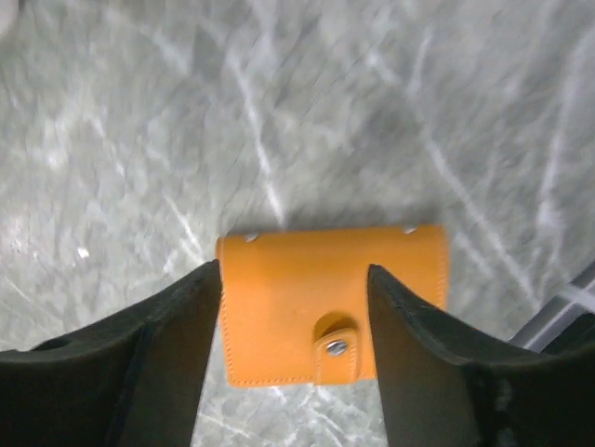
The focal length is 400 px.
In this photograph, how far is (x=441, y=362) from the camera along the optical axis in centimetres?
7.1

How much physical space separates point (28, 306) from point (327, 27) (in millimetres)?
199

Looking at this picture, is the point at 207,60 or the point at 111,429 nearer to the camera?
the point at 111,429

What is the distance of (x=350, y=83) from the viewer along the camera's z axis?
17.4 centimetres

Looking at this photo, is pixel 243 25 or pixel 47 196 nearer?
pixel 243 25

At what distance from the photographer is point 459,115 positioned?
179 mm

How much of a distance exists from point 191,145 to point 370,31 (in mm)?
92

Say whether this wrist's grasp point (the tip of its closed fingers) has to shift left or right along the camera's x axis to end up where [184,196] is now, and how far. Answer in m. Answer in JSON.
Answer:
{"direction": "left", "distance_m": 0.051}

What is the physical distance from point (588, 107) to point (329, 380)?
0.176 m

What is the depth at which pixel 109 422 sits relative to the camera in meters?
0.073

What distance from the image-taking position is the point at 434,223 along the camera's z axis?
0.196 metres

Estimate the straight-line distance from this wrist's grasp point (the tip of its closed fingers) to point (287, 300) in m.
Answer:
0.040

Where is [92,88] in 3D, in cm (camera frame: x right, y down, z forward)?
(-8.8, -5.8, 17.3)

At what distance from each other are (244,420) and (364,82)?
195 mm

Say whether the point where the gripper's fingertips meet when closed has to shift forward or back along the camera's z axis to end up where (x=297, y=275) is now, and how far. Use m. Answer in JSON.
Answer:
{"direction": "forward", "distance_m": 0.033}

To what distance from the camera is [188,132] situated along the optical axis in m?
0.180

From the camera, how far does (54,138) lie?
0.180 metres

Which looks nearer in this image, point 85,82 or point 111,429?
point 111,429

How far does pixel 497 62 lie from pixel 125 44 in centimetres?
15.9

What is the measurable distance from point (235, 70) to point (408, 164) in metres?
0.088

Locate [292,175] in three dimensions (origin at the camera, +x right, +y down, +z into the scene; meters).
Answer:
(-0.002, -0.022, 0.187)

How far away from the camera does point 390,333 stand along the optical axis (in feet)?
0.383

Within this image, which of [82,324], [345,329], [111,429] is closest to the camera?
[111,429]

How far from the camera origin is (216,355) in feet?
0.721

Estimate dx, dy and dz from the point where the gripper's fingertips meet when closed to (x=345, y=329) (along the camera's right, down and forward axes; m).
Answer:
(0.024, 0.031, 0.037)

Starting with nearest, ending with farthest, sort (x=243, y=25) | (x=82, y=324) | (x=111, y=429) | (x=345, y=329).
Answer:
(x=111, y=429), (x=243, y=25), (x=345, y=329), (x=82, y=324)

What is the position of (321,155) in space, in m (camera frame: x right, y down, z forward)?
(0.011, -0.031, 0.184)
